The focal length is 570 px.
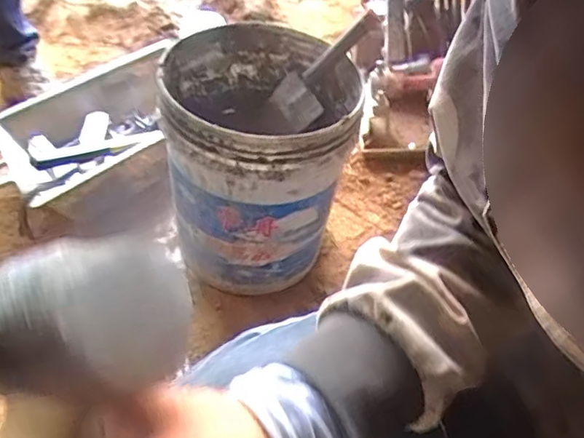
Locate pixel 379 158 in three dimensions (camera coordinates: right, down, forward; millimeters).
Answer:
(202, -139, 1317)

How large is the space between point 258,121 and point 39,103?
604 mm

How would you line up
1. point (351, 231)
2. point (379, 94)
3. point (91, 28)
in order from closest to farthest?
1. point (351, 231)
2. point (379, 94)
3. point (91, 28)

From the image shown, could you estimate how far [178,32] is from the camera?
202.4 centimetres

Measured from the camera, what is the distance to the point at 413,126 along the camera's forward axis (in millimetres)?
1449

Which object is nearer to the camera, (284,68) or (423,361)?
(423,361)

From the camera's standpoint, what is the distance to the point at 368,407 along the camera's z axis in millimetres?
280

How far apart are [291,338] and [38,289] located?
9.83 inches

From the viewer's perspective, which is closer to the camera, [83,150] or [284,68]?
[284,68]

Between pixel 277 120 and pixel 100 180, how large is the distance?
1.150 ft

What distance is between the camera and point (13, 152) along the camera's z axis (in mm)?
1147

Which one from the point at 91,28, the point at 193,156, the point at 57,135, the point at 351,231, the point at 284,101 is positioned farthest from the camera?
the point at 91,28

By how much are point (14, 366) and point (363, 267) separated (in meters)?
0.196

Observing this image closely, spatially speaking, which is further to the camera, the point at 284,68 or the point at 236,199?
the point at 284,68

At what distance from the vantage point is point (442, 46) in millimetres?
1445

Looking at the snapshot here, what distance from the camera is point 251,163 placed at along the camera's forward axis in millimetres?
726

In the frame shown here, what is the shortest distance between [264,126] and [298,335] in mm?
696

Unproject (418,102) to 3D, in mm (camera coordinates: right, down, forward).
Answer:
(318, -294, 1429)

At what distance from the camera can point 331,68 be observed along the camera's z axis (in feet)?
2.907

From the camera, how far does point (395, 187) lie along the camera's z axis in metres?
1.254

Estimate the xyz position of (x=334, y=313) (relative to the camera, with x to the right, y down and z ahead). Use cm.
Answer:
(2.4, 5.3, 31.5)

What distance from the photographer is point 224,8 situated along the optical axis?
220.9 cm

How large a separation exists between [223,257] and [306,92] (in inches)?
12.00
